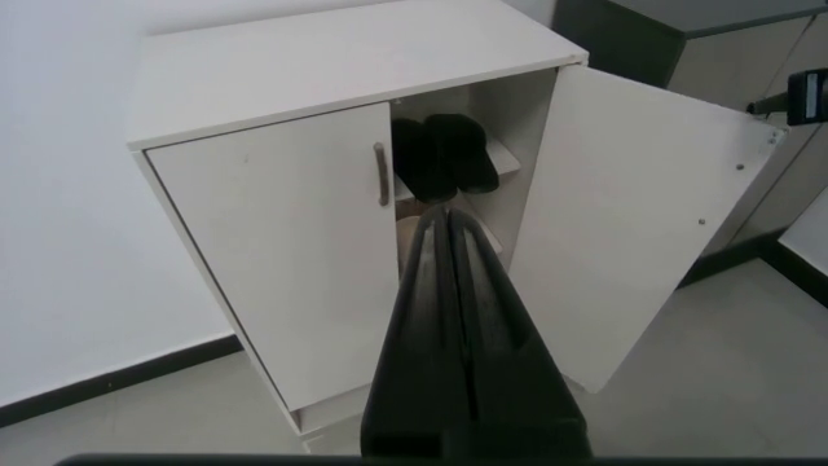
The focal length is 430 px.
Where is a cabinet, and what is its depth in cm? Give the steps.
Location: (351, 58)
Endpoints: (183, 244), (771, 151)
Size in the image = √((771 − 183)² + (244 − 151)²) = 595 px
Real size ≈ 64.7 cm
Distance = focal length × real size / size in the image = 430 × 64.7 / 595 = 46.8 cm
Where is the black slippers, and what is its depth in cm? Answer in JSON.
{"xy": [446, 149], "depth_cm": 69.8}
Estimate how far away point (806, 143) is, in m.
0.974
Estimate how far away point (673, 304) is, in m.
1.278
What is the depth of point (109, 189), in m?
0.688
